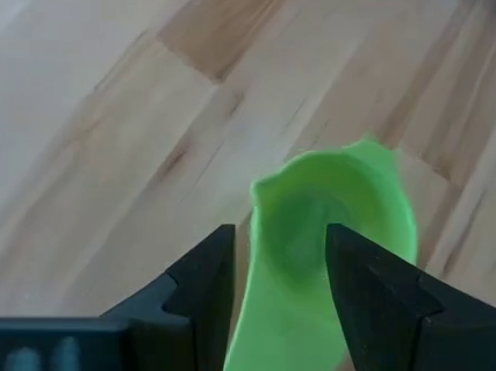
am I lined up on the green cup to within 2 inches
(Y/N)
Y
